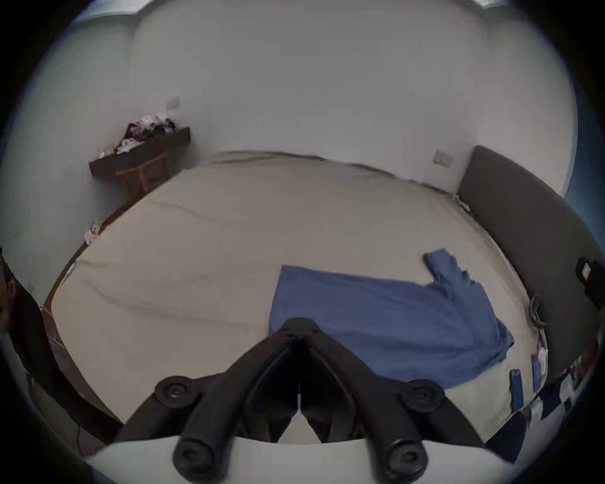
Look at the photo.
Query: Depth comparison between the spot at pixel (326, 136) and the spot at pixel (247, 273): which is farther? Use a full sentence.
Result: As for the spot at pixel (326, 136) and the spot at pixel (247, 273), the farther away is the spot at pixel (326, 136).
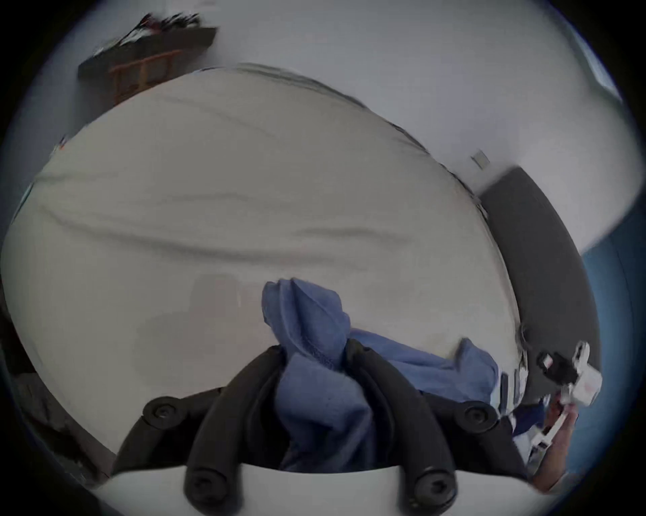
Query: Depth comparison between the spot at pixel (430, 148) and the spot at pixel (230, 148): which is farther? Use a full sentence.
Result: As for the spot at pixel (430, 148) and the spot at pixel (230, 148), the farther away is the spot at pixel (430, 148).
